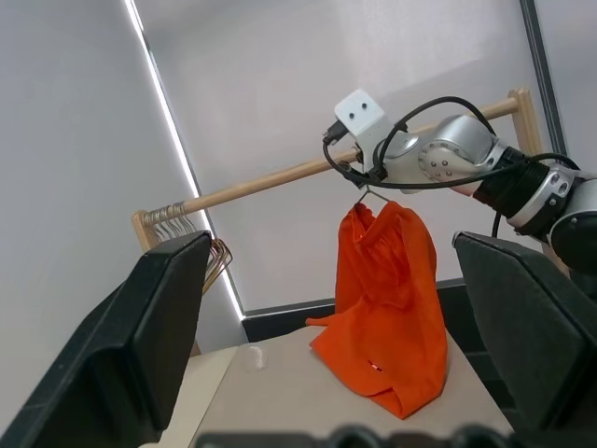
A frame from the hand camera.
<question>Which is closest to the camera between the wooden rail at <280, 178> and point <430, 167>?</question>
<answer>point <430, 167></answer>
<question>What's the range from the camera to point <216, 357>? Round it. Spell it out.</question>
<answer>twenty-nine inches</answer>
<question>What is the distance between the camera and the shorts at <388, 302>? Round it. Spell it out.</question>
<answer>twenty-five inches</answer>
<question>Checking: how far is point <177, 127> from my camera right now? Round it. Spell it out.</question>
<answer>fifty-six inches</answer>
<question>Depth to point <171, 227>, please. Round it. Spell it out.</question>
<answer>thirty inches</answer>
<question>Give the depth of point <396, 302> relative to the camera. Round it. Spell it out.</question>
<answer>twenty-five inches</answer>
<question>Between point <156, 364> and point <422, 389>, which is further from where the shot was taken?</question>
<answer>point <422, 389></answer>
